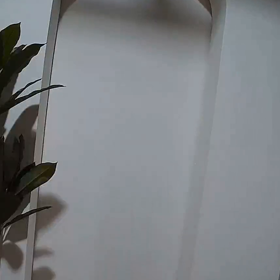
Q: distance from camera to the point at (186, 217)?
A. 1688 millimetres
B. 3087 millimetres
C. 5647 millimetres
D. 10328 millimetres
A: A. 1688 millimetres
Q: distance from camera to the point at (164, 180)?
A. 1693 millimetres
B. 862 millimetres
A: A. 1693 millimetres
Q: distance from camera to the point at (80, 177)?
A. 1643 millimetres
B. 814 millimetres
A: A. 1643 millimetres
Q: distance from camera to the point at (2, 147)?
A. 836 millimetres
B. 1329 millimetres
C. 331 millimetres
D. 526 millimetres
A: B. 1329 millimetres
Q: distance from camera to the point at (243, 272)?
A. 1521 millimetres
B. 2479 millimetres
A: A. 1521 millimetres
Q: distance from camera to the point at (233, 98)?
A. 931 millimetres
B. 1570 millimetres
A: B. 1570 millimetres
